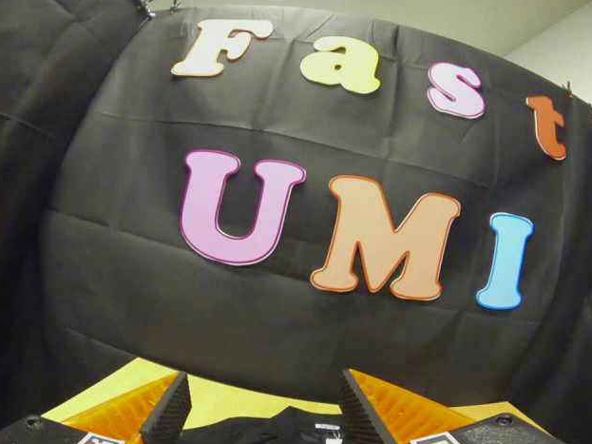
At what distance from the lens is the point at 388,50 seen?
829 millimetres

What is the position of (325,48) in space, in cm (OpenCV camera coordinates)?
(11.0, -64.7, 83.6)

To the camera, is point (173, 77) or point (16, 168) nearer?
point (16, 168)

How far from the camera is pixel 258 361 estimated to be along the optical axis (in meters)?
0.698

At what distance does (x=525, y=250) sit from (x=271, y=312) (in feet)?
2.475

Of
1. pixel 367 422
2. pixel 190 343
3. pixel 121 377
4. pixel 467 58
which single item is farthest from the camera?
pixel 467 58

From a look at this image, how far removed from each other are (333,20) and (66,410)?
144.4 cm

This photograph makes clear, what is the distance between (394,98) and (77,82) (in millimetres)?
1004

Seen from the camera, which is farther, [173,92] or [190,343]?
[173,92]

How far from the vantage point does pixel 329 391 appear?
688 millimetres

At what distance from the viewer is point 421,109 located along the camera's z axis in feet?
2.597

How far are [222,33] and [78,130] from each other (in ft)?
2.093

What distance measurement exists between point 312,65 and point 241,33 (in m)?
0.313

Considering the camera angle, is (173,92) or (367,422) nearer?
(367,422)

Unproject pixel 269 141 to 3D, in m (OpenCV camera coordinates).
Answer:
(-0.069, -0.247, 0.783)

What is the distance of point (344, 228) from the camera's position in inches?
28.62

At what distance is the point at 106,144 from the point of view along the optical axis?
77.2cm

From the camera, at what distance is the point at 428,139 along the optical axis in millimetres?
767

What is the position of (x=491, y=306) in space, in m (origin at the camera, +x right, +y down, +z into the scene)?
(0.551, 0.258, 0.681)

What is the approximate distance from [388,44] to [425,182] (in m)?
0.576

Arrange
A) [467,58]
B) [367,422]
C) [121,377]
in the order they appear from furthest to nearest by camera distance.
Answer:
[467,58] → [121,377] → [367,422]

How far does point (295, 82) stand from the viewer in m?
0.820

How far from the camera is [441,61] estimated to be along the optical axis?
32.05 inches
